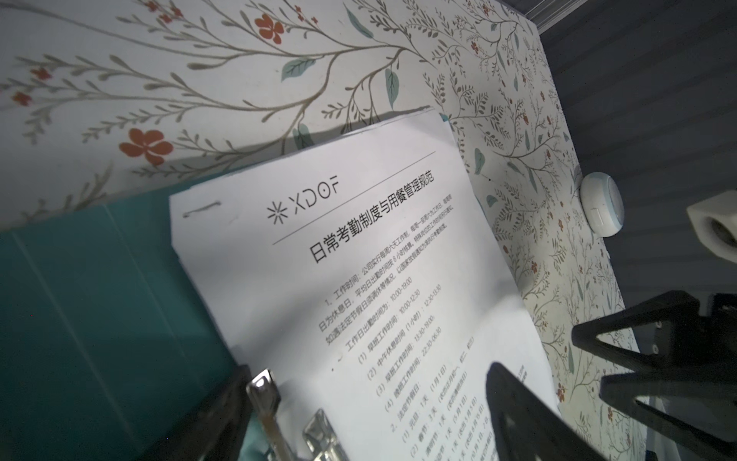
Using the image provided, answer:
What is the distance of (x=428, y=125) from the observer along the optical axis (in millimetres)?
206

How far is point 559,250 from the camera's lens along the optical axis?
34.9 cm

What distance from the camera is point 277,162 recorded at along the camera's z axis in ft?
0.399

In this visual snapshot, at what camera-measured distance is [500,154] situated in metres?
0.294

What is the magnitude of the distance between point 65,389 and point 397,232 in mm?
148

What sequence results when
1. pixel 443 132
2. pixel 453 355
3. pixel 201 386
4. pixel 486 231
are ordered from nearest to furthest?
pixel 201 386
pixel 453 355
pixel 443 132
pixel 486 231

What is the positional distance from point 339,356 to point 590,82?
69.0cm

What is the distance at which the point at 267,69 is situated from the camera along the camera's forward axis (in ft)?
0.448

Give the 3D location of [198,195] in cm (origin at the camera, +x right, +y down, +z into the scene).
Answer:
(-6.6, -1.3, 10.0)

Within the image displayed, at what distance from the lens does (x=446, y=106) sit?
0.794 ft

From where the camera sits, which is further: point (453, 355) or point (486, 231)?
point (486, 231)

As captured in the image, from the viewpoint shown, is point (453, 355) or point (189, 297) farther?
point (453, 355)

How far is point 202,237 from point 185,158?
34 mm

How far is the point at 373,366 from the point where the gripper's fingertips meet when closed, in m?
0.047

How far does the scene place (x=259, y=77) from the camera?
133mm

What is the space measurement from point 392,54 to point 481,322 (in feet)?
0.695

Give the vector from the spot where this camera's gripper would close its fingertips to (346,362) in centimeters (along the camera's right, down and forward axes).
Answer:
(-1.0, 1.1, 3.5)

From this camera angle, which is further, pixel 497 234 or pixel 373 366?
pixel 497 234

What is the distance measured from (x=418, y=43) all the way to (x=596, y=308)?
44.7cm

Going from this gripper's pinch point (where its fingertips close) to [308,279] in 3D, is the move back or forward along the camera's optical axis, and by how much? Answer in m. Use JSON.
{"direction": "forward", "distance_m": 0.030}

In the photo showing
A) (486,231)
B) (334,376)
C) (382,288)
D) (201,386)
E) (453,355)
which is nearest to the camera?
(201,386)

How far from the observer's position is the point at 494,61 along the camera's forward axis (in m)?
0.335

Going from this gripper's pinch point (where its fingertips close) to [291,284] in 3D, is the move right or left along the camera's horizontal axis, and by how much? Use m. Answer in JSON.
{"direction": "left", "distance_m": 0.035}

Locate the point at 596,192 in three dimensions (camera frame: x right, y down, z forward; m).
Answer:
(0.386, -0.060, 0.438)

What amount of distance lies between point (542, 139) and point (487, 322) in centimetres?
31.6

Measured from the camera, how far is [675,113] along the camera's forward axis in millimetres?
451

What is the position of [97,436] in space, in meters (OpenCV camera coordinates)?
(-0.083, 0.058, 0.078)
